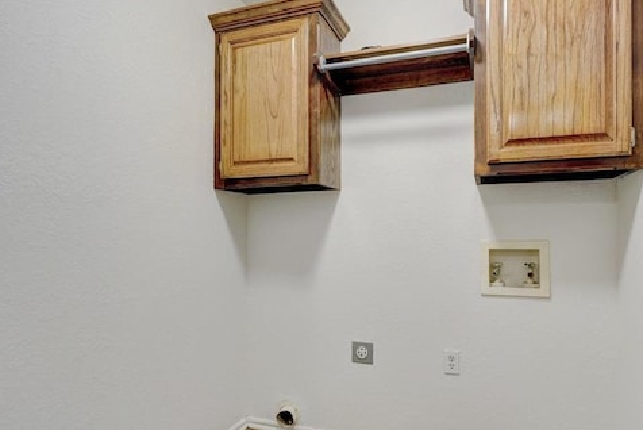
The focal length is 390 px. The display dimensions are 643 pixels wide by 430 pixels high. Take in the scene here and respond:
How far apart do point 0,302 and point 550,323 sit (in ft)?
6.30

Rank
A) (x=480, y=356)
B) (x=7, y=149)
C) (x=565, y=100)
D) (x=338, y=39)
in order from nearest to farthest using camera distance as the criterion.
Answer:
1. (x=7, y=149)
2. (x=565, y=100)
3. (x=480, y=356)
4. (x=338, y=39)

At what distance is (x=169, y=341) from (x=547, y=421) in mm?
1641

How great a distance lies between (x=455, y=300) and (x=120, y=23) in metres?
1.73

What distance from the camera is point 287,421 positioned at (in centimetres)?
200

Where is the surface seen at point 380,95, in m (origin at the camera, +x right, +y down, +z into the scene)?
(0.29, -0.58, 1.93)

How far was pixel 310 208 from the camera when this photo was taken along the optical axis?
2051 millimetres

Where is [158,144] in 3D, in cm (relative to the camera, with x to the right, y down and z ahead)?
(-65, -28, 164)

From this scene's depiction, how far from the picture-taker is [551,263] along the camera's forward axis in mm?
1599

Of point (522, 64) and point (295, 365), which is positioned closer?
point (522, 64)

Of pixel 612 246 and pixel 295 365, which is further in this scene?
pixel 295 365

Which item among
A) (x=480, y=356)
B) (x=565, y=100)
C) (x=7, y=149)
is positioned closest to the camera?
(x=7, y=149)

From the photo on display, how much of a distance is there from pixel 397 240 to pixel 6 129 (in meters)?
1.47

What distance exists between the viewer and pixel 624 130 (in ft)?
4.09

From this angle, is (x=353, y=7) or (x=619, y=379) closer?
(x=619, y=379)

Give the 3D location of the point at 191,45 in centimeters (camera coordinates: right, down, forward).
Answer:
(-57, -75, 182)

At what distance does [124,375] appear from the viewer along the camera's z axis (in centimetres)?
144

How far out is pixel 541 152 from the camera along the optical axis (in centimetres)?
136

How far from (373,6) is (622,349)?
1.90 meters

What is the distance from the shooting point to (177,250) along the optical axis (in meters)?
1.71

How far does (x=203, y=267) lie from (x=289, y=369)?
0.72m

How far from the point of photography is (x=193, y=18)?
1.85m

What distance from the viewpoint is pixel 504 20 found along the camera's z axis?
143 cm
